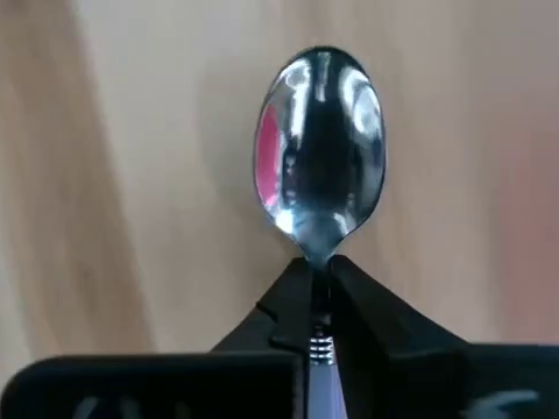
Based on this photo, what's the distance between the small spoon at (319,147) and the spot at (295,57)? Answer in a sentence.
Taking depth into account, the small spoon at (319,147) and the spot at (295,57) are 0.9 in apart.
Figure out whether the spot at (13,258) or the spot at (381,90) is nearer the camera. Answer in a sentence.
In this photo, of the spot at (381,90) and the spot at (13,258), the one closer to the camera is the spot at (381,90).
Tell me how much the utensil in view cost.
I can't tell its price from a photo.
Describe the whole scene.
A shiny metal spoon with its bowl pointing away from the camera is in the center, with black gripper parts along the bottom edge. Behind it is a blurry, light wood-toned surface, with a pinkish area at the right side. The spoon's bowl shows bright highlights and a pink reflection.
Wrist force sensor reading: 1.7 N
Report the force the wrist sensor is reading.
The wrist force sensor reads 1.7 N.
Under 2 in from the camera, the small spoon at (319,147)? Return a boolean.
False
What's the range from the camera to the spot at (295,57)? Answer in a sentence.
Looking through the camera, the spot at (295,57) is about 3.6 in away.
